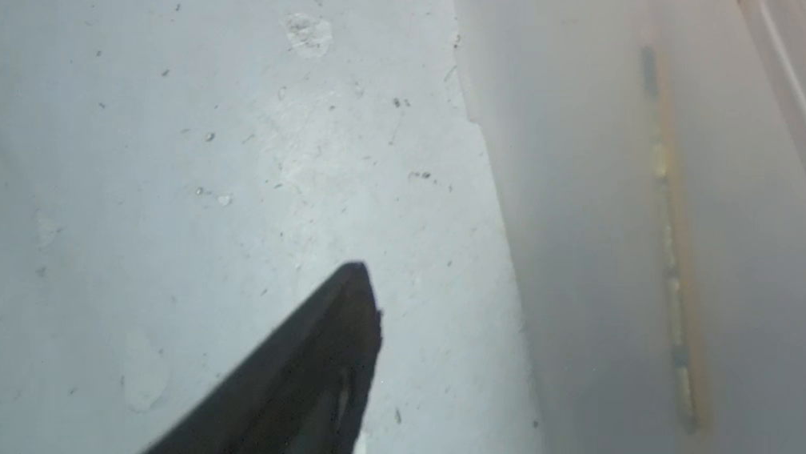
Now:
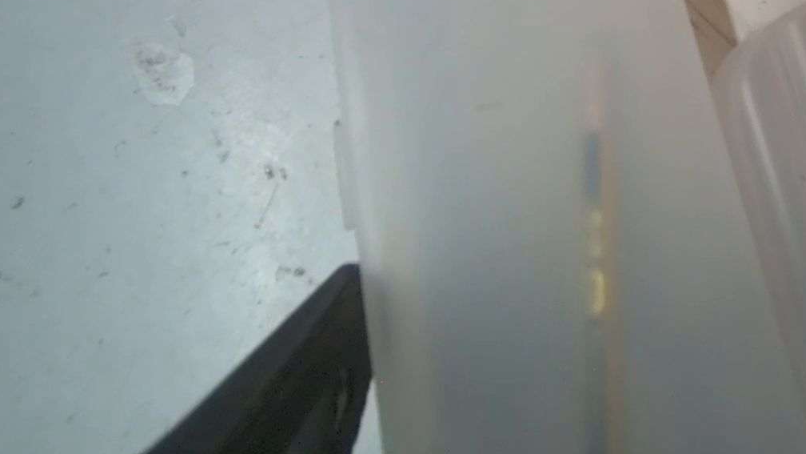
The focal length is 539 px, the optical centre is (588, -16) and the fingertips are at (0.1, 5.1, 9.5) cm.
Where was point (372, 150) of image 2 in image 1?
[476, 76]
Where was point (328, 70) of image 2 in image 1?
[434, 22]
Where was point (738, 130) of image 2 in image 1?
[761, 38]
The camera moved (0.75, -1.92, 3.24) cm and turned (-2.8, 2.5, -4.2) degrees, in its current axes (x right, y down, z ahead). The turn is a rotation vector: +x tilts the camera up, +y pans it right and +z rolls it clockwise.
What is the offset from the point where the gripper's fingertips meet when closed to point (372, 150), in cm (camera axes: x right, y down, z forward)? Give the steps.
Same point in image 1: (476, 76)
Lens distortion: small
Corrected for the turn = (476, 76) rotated by (2.8, -2.5, 4.2) degrees = (447, 41)
Disparity in y = 41 - 150 = -109 px
Pixels from centre = 41 - (-16) = 57 px
Depth = (focal length * move down - pixels from centre * move ahead) / disparity = (539 * (-1.92) - 57 * 3.24) / (-109) = (-1034.88 - 184.68) / (-109) = -1219.56 / (-109) = 11.2 cm
Right of the camera ≈ -4.5 cm
Down from the camera ≈ 3.2 cm
Offset = (right, down, depth) - fingertips = (-4.5, 3.2, 11.2) - (0.1, 5.1, 9.5) = (-4.6, -1.9, 1.7) cm
Would closing now pinch that exact spot? no
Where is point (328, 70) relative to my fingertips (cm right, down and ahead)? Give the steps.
Same point in image 1: (434, 22)
Lens distortion: small
Corrected for the turn = (434, 22) rotated by (2.8, -2.5, 4.2) degrees = (407, -16)
Disparity in y = -16 - 70 = -86 px
Pixels from centre = -16 - (-16) = 0 px
Depth = (focal length * move down - pixels from centre * move ahead) / disparity = (539 * (-1.92) - 0 * 3.24) / (-86) = (-1034.88 - 0) / (-86) = -1034.88 / (-86) = 12.0 cm
Right of the camera = (x - centre x) * depth / focal length = (328 - 588) * 12.0 / 539 = -5.8 cm
Down from the camera = (y - centre y) * depth / focal length = (70 - (-16)) * 12.0 / 539 = 1.9 cm
Offset = (right, down, depth) - fingertips = (-5.8, 1.9, 12.0) - (0.1, 5.1, 9.5) = (-5.9, -3.2, 2.5) cm
Would closing now pinch that exact spot? no
